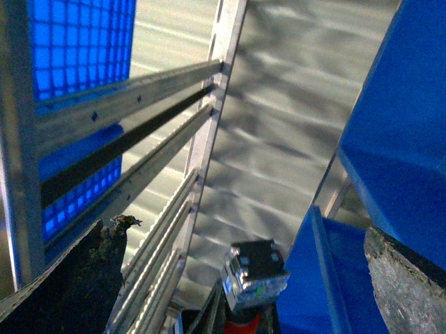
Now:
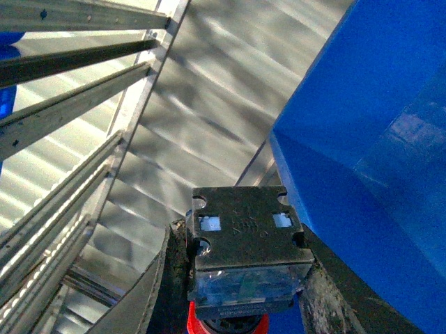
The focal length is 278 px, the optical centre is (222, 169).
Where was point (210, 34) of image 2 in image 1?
[261, 65]
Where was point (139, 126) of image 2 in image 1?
[211, 161]
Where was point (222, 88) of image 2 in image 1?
[282, 111]
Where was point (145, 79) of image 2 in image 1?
[210, 119]
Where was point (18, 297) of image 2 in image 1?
[135, 328]
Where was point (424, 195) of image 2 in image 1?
out of view
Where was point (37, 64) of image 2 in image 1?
[135, 133]
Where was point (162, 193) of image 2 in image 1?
[241, 220]
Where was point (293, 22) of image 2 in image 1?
[340, 33]
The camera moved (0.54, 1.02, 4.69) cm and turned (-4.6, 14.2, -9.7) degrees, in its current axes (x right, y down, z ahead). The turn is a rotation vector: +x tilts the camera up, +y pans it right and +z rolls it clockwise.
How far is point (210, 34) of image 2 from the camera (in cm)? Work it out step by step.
Same point in image 1: (261, 65)
Lens distortion: small
Corrected for the turn = (261, 65) rotated by (4.6, -14.2, 9.7) degrees = (211, 43)
Shift in y = 43 - 34 = 9 px, too small to triangulate
Depth ≈ 94.0 cm
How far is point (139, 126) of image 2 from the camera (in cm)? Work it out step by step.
Same point in image 1: (211, 161)
Lens distortion: small
Corrected for the turn = (211, 161) rotated by (4.6, -14.2, 9.7) degrees = (143, 130)
Shift in x = 143 - 139 = 4 px, too small to triangulate
Depth ≈ 108.7 cm
